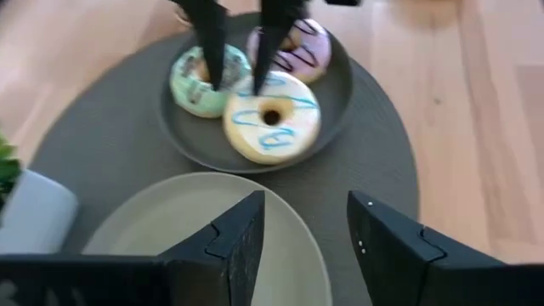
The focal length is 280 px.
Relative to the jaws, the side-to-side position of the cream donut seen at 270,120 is 1.4 cm to the left.
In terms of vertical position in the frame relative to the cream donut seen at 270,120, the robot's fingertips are further down.
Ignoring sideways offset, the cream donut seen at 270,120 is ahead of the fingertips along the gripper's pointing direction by 15.5 cm.
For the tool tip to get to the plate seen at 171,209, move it 10.2 cm to the left, 7.3 cm down and 11.6 cm forward.
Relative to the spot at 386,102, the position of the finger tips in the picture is lower.
